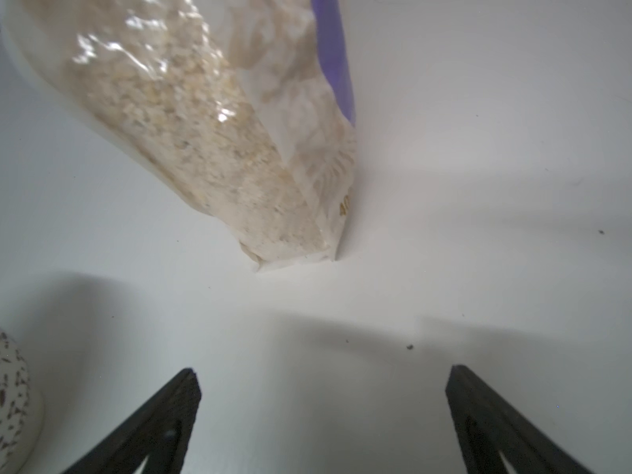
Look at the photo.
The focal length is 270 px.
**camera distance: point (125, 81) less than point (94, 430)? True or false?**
True

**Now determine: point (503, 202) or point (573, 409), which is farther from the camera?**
Point (503, 202)

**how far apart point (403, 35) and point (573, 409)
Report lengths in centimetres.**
Roughly 27.9 cm

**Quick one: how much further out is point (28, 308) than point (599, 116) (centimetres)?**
Roughly 3.8 cm

